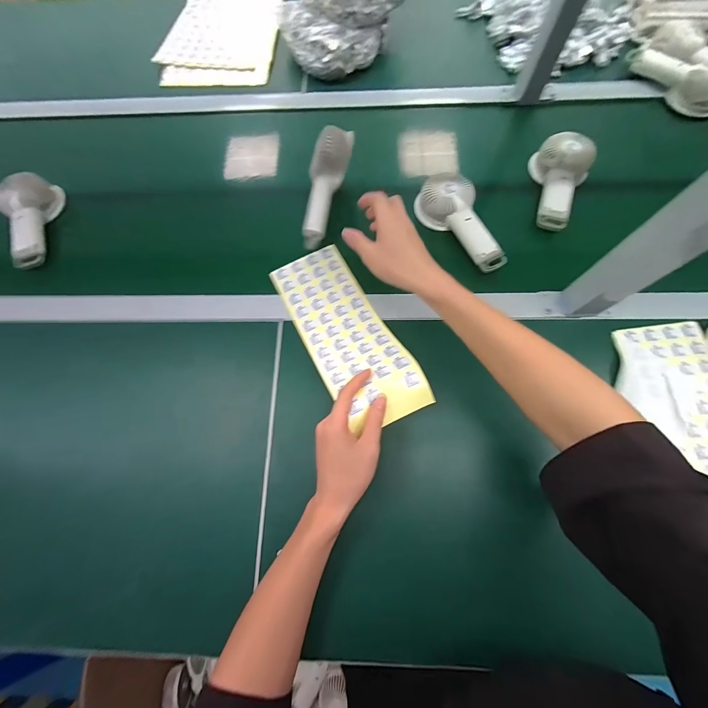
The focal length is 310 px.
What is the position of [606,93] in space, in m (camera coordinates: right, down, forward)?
(0.471, -0.486, 0.574)

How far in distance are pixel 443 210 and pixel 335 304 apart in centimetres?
22.5

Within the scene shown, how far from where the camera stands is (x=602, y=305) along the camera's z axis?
41.6 centimetres

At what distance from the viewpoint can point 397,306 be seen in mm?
491

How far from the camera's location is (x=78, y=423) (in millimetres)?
855

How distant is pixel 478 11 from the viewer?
2.149 feet

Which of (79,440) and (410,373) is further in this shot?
(79,440)

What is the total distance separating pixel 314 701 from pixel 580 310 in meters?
0.945

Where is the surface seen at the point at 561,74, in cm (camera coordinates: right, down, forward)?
(40.7, -54.7, 60.3)

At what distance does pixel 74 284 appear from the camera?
0.562m

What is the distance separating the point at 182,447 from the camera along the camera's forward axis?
1.110 meters

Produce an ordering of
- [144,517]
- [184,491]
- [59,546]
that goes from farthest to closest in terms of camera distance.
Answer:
[184,491]
[144,517]
[59,546]

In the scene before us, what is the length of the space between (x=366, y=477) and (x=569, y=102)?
2.569 ft

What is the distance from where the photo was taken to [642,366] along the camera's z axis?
0.405 m

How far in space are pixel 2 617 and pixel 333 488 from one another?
0.923m

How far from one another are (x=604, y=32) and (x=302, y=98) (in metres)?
0.578

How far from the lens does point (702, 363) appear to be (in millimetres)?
407

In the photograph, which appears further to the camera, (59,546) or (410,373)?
(59,546)

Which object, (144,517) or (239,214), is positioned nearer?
(239,214)

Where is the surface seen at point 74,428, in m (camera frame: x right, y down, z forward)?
(-0.773, 0.206, 0.852)

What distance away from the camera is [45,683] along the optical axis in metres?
0.783

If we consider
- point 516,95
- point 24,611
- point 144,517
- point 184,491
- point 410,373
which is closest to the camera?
point 410,373

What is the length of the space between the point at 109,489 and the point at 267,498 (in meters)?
0.861
